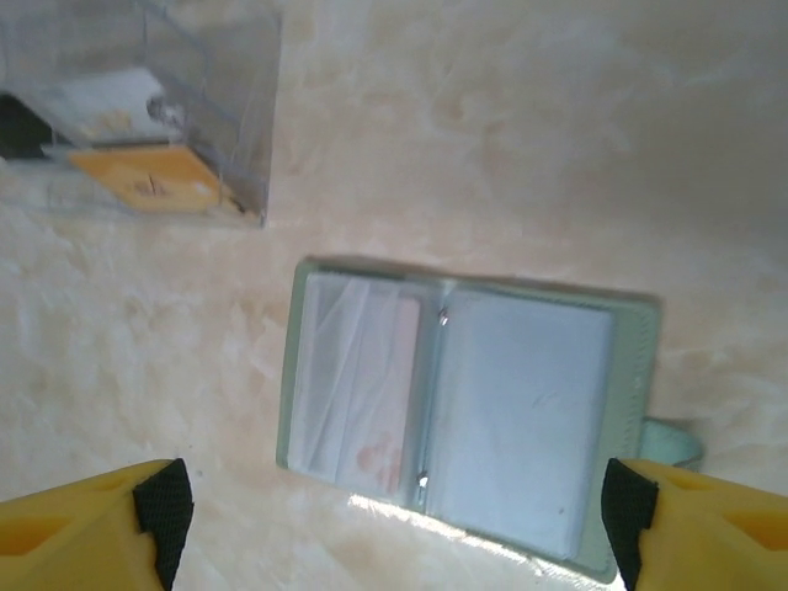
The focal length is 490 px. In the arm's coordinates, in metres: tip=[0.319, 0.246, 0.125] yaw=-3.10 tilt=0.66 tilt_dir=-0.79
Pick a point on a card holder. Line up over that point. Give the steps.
Card holder: pixel (469, 413)
Going straight down, the gripper lands at: (523, 396)
Gap right in the image ≈ -0.021 m
Gap up in the image ≈ -0.007 m
Image right, in the arm's axes = (cos(yaw), sin(yaw)) = (cos(-3.10), sin(-3.10)) = (-0.999, -0.042)
Image up, in the arm's axes = (-sin(yaw), cos(yaw)) = (0.042, -0.999)
Move = gap right · image right + gap up · image up = -0.021 · (-0.999, -0.042) + (-0.007) · (0.042, -0.999) = (0.021, 0.008) m
Target = tip + move = (0.319, 0.246) + (0.021, 0.008) = (0.340, 0.254) m
Distance to move = √(0.021² + 0.008²) = 0.022 m
Already lined up (within 0.02 m)? 0.022 ≥ 0.02, so no
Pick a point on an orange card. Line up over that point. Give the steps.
Orange card: pixel (148, 179)
Going straight down, the gripper lands at: (523, 396)
Gap right in the image ≈ -0.181 m
Gap up in the image ≈ 0.101 m
Image right, in the arm's axes = (cos(yaw), sin(yaw)) = (cos(-3.10), sin(-3.10)) = (-0.999, -0.042)
Image up, in the arm's axes = (-sin(yaw), cos(yaw)) = (0.042, -0.999)
Move = gap right · image right + gap up · image up = -0.181 · (-0.999, -0.042) + 0.101 · (0.042, -0.999) = (0.185, -0.093) m
Target = tip + move = (0.319, 0.246) + (0.185, -0.093) = (0.504, 0.153) m
Distance to move = √(0.185² + (-0.093)²) = 0.207 m
Already lined up (within 0.02 m)? 0.207 ≥ 0.02, so no
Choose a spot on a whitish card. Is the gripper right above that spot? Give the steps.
Whitish card: pixel (112, 97)
Going straight down, the gripper lands at: (523, 396)
Gap right in the image ≈ -0.166 m
Gap up in the image ≈ 0.129 m
Image right, in the arm's axes = (cos(yaw), sin(yaw)) = (cos(-3.10), sin(-3.10)) = (-0.999, -0.042)
Image up, in the arm's axes = (-sin(yaw), cos(yaw)) = (0.042, -0.999)
Move = gap right · image right + gap up · image up = -0.166 · (-0.999, -0.042) + 0.129 · (0.042, -0.999) = (0.171, -0.122) m
Target = tip + move = (0.319, 0.246) + (0.171, -0.122) = (0.490, 0.124) m
Distance to move = √(0.171² + (-0.122)²) = 0.210 m
Lined up (within 0.02 m)? 0.210 ≥ 0.02, so no
